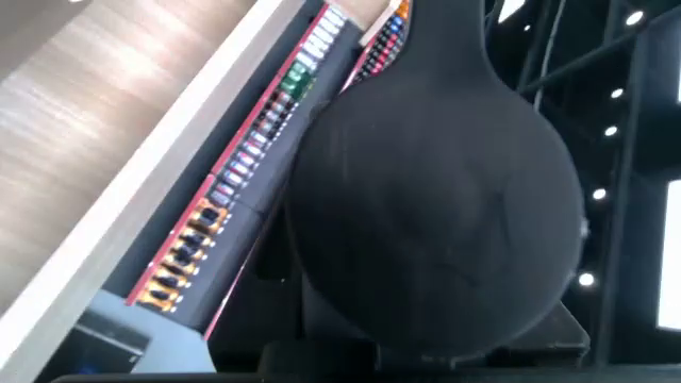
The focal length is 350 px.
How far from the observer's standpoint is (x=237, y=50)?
1.544 feet

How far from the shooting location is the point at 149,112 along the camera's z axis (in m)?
0.534

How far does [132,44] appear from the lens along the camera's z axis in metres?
0.550

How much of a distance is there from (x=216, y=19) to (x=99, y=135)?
0.961 ft

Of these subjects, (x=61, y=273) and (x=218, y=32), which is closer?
(x=61, y=273)

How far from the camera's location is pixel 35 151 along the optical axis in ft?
1.496

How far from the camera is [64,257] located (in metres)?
0.334

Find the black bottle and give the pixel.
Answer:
[427, 202]

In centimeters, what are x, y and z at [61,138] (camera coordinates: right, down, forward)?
(-38.2, -7.1, 47.2)

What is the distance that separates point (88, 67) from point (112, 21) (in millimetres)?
91

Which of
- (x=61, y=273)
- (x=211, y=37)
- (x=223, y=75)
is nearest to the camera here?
(x=61, y=273)

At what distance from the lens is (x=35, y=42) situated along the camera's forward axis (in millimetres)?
484

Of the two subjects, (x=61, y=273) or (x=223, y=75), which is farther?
(x=223, y=75)

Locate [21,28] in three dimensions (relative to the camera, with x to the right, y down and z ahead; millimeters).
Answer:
(-422, -215, 458)

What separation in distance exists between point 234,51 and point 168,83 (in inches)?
6.42

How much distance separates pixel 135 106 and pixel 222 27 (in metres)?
0.223

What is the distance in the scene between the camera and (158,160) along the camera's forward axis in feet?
1.286

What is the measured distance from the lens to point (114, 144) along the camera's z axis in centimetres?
50.1
